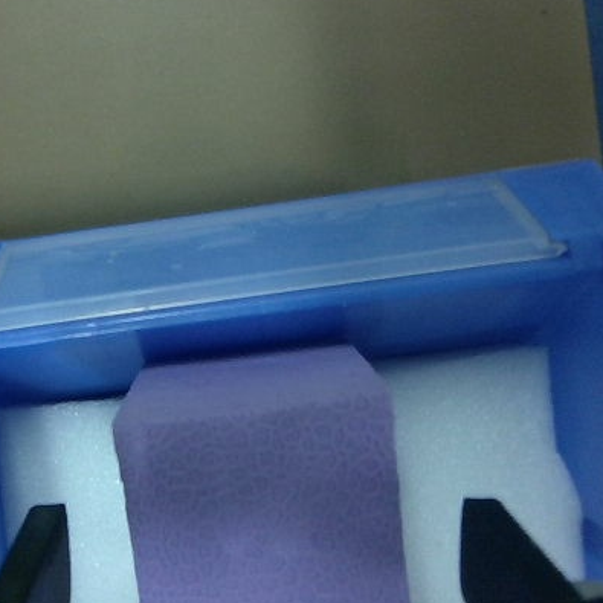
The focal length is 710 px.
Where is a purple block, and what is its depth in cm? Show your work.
Location: (260, 477)
Opposite edges: (129, 512), (398, 488)
Size in the image = sqrt((398 - 129)^2 + (512 - 488)^2) = 270 px
True size: about 6.2 cm
Depth = focal length * true size / size in the image = 710 * 6.2 / 270 = 16.3 cm
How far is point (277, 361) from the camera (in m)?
0.192
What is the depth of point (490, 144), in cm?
25.3
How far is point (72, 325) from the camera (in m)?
0.186
